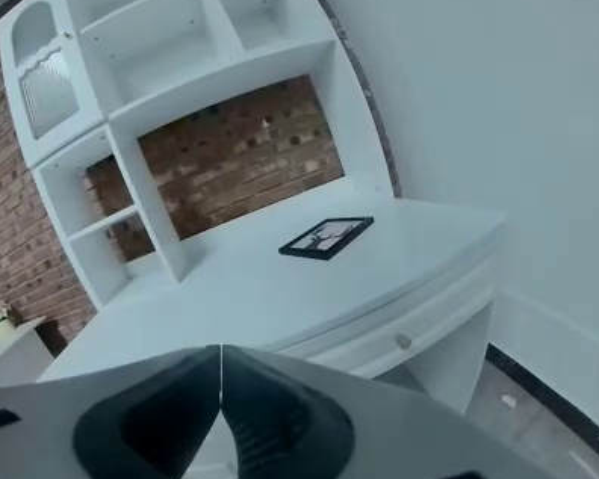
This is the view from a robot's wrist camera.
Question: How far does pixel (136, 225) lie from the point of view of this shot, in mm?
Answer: 758

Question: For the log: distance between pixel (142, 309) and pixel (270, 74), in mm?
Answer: 813

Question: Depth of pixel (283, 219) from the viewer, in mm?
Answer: 859

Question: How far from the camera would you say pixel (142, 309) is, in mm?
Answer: 470

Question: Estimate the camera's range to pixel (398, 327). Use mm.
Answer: 353

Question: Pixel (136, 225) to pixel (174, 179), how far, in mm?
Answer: 254

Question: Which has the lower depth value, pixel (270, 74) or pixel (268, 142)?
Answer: pixel (270, 74)

